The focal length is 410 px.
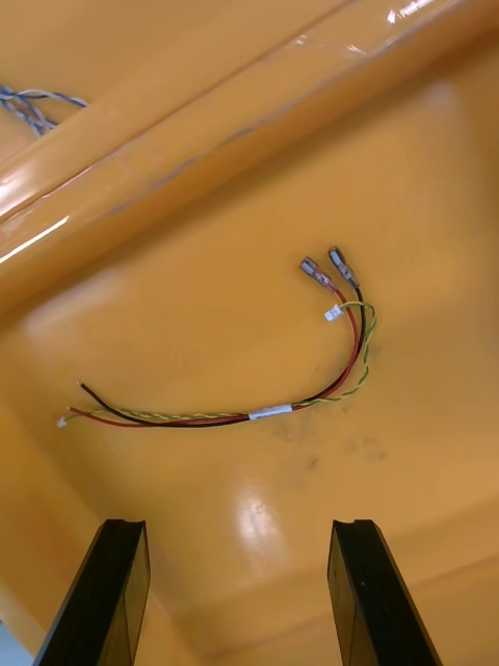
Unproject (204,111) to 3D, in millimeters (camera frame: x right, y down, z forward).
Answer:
(-11, -68, 126)

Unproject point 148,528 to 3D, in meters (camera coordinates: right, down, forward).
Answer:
(-0.057, 0.121, 0.253)

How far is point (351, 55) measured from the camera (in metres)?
0.12

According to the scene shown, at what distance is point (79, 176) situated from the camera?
133mm

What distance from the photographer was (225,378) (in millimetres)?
221

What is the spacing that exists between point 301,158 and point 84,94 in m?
0.10

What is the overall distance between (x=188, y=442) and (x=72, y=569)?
0.09 metres

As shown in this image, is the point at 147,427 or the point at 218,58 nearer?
the point at 218,58

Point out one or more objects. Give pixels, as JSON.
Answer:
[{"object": "cable", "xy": [270, 412]}]

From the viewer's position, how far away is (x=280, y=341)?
214mm

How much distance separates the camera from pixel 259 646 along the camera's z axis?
27.4 centimetres

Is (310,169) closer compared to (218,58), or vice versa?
(218,58)

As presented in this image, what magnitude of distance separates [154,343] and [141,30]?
14.3 cm

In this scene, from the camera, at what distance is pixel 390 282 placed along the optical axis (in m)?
0.20

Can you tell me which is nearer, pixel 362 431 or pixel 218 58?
pixel 218 58

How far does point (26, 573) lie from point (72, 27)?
0.831 feet

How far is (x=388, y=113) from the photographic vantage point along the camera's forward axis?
18.1cm

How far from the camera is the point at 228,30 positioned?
119 mm
